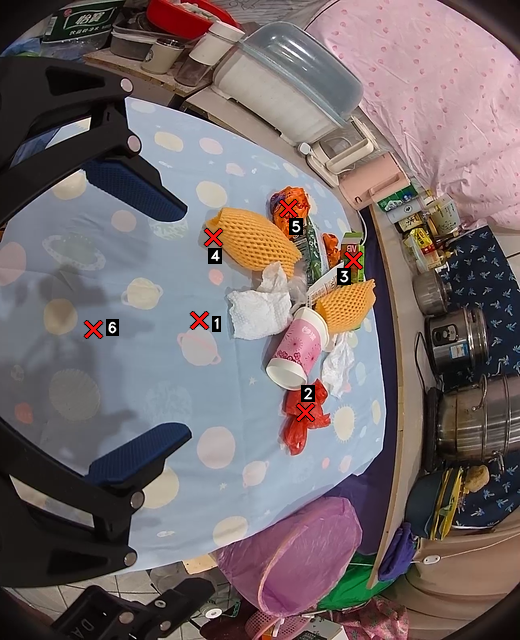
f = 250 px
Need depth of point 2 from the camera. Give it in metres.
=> 0.290
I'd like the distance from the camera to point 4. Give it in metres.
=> 0.301
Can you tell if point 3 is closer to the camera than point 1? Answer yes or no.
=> no
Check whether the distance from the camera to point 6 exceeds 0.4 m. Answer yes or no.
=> no
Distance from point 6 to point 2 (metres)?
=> 0.257
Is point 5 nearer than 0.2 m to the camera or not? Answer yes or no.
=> no
